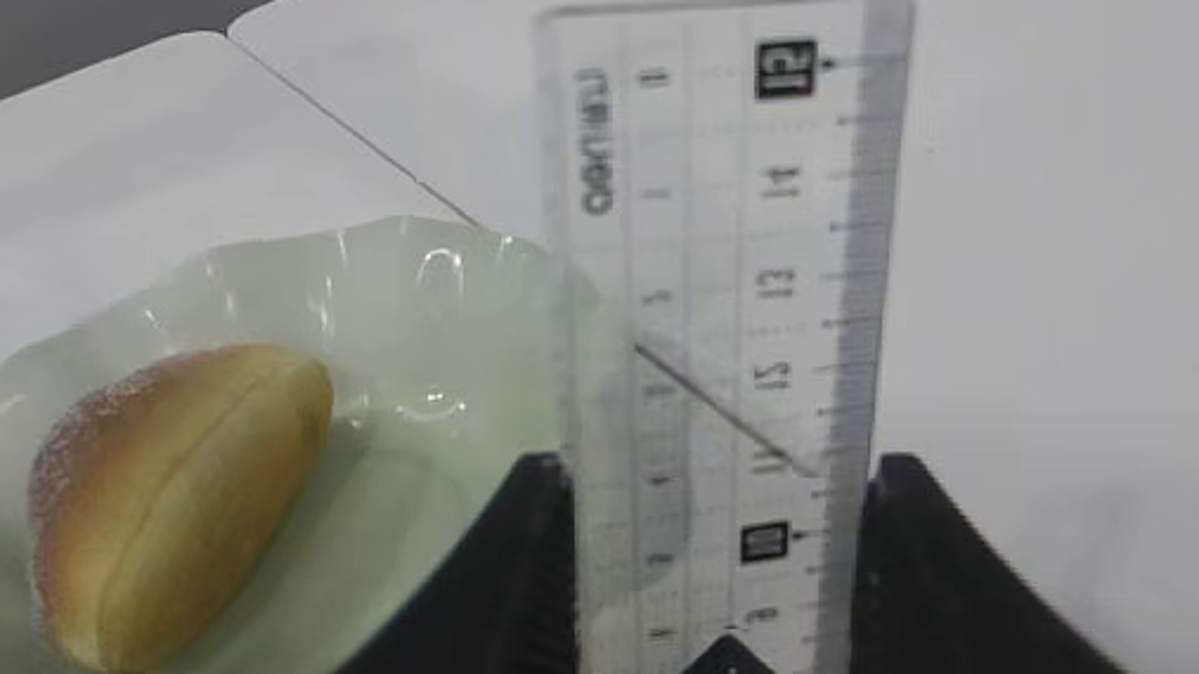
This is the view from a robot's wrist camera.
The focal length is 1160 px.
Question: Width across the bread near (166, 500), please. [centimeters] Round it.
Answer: The bread near (166, 500): about 7 centimeters.

